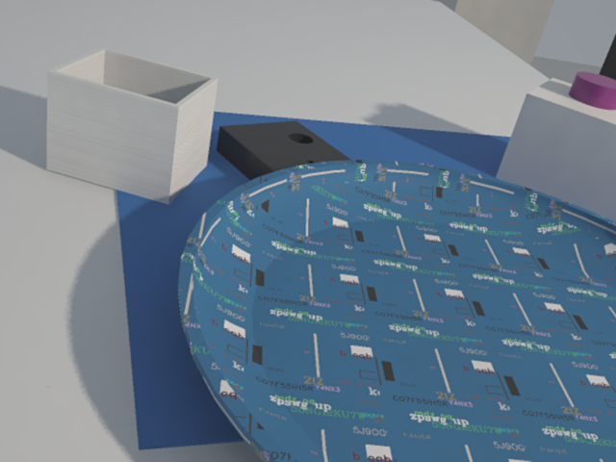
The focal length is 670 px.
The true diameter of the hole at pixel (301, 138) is 1.6 cm.
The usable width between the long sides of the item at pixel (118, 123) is 5.0 cm.
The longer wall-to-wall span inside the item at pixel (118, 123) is 6.3 cm.
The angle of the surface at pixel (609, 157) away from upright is 0°.
